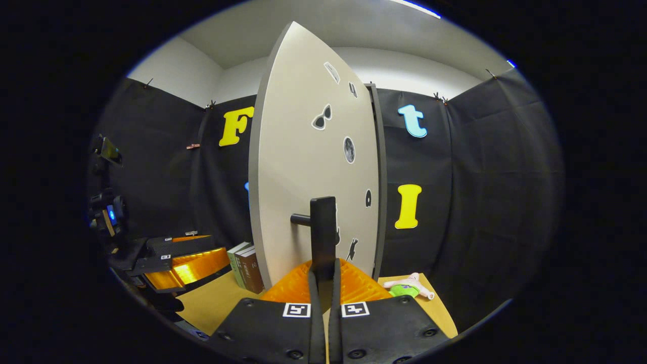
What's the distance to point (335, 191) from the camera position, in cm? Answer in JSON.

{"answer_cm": 19.6}

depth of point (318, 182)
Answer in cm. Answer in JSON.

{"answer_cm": 16.8}

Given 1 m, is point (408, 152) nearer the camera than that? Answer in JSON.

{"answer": true}

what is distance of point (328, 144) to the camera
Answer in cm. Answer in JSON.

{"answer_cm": 18.6}

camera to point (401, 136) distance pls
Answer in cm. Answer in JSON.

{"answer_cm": 77.0}

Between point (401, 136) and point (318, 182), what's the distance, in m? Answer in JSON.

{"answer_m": 0.790}

